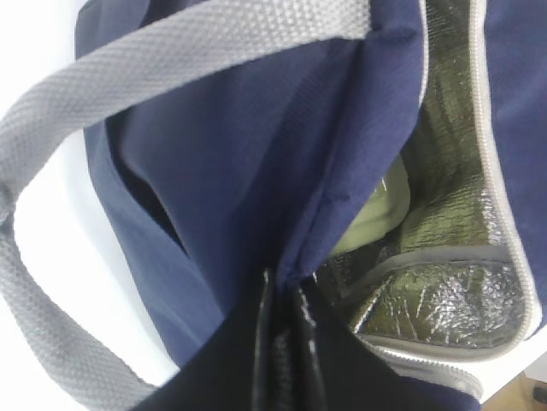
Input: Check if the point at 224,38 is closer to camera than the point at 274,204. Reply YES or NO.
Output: YES
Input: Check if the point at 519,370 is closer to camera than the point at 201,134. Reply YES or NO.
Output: NO
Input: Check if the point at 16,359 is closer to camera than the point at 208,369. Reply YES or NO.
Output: NO
